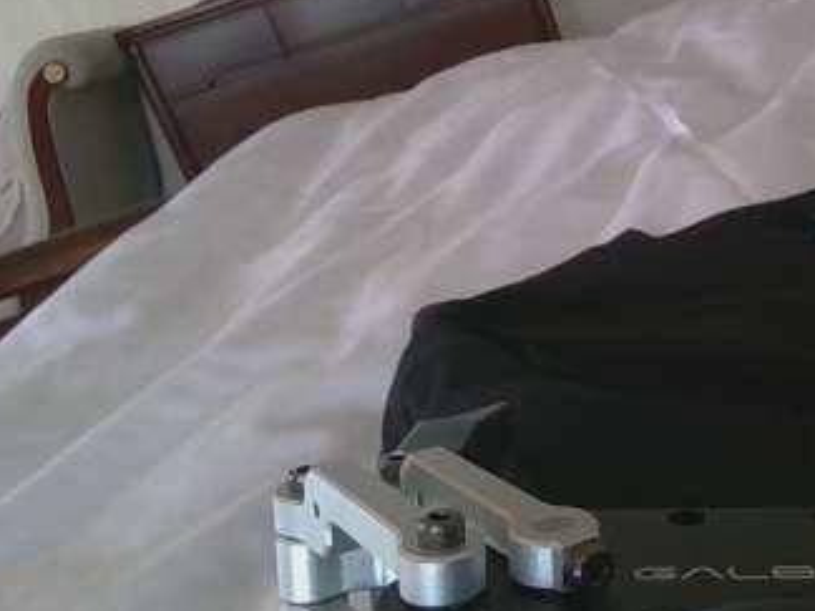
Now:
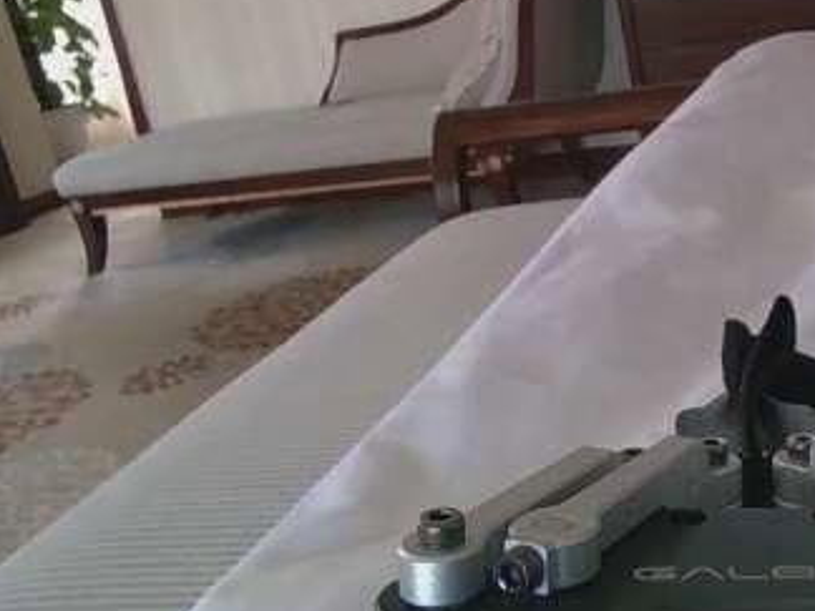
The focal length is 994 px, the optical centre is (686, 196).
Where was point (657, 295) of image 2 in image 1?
[38, 404]
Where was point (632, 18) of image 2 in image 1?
[178, 130]
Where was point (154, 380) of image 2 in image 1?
out of view
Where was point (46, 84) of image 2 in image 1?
out of view
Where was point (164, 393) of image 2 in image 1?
out of view
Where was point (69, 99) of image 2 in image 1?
out of view
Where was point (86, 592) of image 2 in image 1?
out of view
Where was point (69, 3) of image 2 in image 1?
out of view
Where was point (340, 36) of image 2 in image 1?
out of view
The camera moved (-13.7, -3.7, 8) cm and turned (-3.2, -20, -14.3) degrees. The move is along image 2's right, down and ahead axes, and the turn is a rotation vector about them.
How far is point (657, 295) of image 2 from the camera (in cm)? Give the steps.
Same point in image 1: (38, 404)
Lens distortion: too large to triangulate
Depth: about 50.9 cm
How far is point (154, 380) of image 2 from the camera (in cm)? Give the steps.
Same point in image 1: out of view, so can't triangulate
Depth: about 228.1 cm
